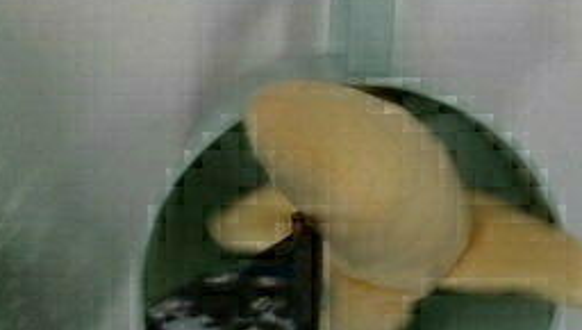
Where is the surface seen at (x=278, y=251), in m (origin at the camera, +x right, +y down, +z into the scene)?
(-0.002, 0.017, 0.143)

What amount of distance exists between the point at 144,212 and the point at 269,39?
0.082 m

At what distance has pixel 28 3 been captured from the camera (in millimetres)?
266

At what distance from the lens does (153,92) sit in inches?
10.57

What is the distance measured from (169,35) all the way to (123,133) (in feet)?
0.134

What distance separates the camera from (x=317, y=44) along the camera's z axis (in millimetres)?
264

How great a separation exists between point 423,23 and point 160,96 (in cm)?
10.4

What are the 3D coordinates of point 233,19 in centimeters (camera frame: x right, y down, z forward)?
(-2.2, -5.5, 26.4)

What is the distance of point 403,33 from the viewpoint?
0.863 feet

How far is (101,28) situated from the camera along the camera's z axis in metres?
0.266

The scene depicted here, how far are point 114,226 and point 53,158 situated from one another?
0.035m

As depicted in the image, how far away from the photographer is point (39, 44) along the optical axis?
268 millimetres

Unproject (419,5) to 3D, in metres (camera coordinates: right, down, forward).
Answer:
(0.049, -0.061, 0.262)

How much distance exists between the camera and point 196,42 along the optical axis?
0.872 feet

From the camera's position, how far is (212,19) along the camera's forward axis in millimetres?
264

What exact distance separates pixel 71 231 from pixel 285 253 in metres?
0.158

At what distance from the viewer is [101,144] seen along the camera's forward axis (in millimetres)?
271

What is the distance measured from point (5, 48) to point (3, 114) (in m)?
0.025
